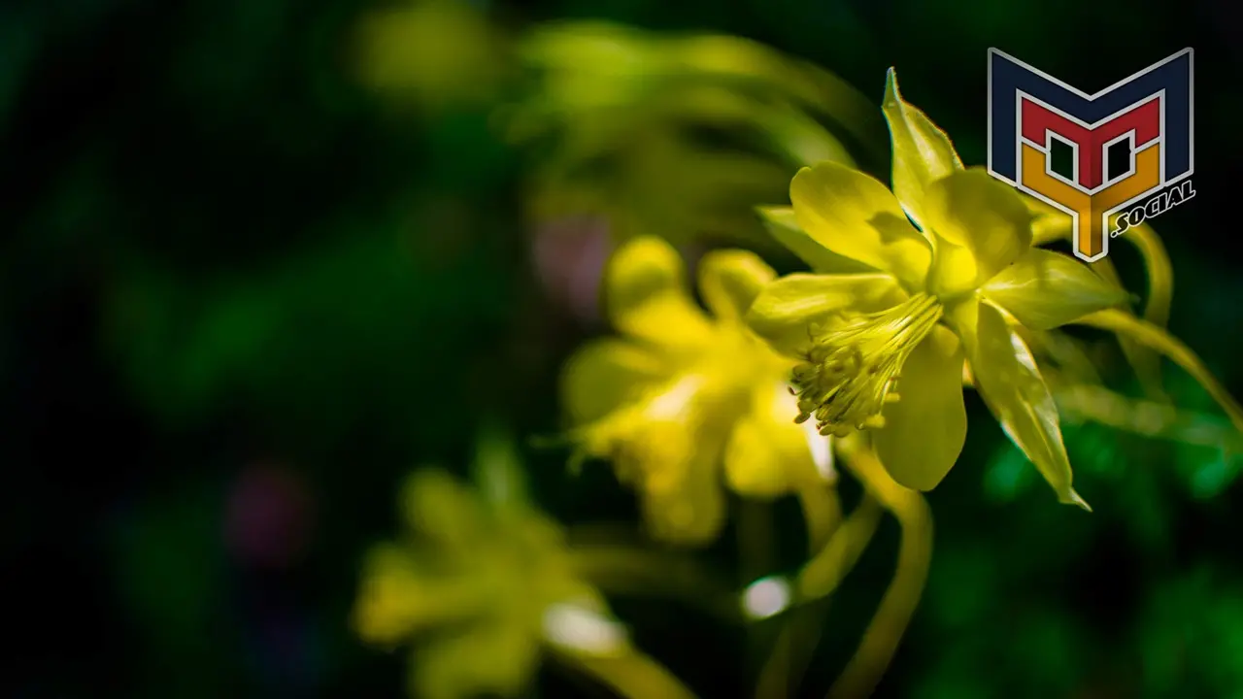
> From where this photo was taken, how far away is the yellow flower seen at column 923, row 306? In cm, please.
I'd say 25.0 cm.
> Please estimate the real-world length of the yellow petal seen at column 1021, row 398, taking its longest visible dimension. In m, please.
I'd guess 0.029 m.
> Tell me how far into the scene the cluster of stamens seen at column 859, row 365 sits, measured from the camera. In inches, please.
I'd estimate 10.0 in.
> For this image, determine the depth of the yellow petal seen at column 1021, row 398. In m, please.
I'd say 0.235 m.
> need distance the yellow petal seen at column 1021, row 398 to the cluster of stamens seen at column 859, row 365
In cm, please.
Around 2.7 cm, point to point.
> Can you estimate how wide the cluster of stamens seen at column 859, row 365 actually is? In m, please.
roughly 0.015 m
